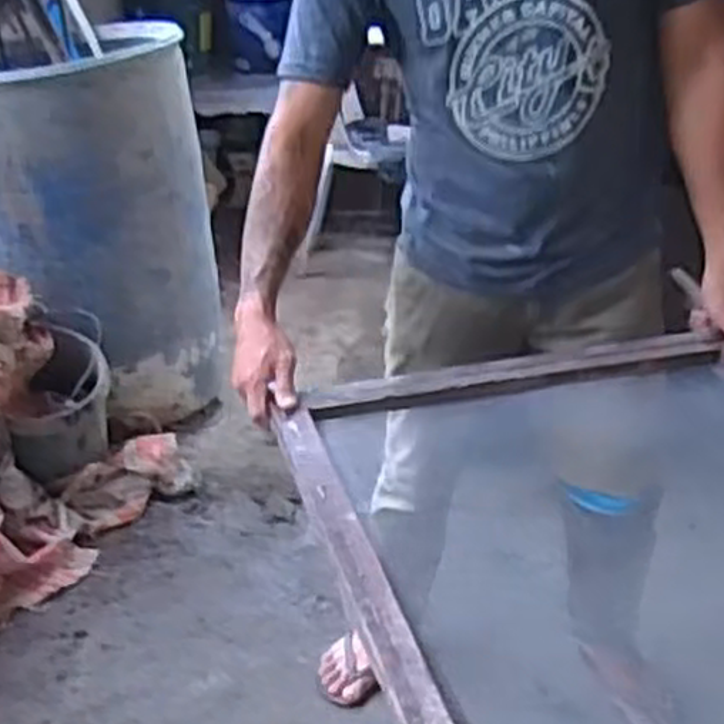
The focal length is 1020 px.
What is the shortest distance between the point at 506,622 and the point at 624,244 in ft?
2.52

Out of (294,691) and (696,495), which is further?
(696,495)

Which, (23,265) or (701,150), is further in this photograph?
(23,265)

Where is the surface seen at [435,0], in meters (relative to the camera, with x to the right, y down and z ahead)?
(0.078, -0.425, 1.369)

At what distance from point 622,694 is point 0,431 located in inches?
51.81

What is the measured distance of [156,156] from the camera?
2309mm

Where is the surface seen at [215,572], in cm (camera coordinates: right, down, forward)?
(-31.0, 44.7, 212.8)

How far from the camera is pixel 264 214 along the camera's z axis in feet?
4.59

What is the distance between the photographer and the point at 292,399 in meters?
1.32

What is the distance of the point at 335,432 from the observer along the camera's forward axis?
2279mm

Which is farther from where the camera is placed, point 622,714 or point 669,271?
point 622,714

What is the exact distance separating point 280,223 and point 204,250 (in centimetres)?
112.5

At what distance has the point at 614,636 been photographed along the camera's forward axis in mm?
1908

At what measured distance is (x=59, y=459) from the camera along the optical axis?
2166 millimetres

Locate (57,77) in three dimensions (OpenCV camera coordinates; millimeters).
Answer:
(-640, -584, 2201)

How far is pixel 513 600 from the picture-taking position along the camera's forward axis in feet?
6.25

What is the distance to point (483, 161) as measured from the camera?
55.81 inches

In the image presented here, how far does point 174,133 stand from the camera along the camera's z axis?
92.32 inches

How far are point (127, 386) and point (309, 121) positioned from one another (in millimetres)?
1173

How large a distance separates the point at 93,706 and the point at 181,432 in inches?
38.89

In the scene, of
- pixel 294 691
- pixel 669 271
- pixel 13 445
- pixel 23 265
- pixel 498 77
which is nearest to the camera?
pixel 498 77

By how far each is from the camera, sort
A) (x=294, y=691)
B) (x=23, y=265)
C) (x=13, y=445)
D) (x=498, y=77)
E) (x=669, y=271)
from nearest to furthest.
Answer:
(x=498, y=77), (x=669, y=271), (x=294, y=691), (x=13, y=445), (x=23, y=265)

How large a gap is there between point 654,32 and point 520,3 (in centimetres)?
17.4
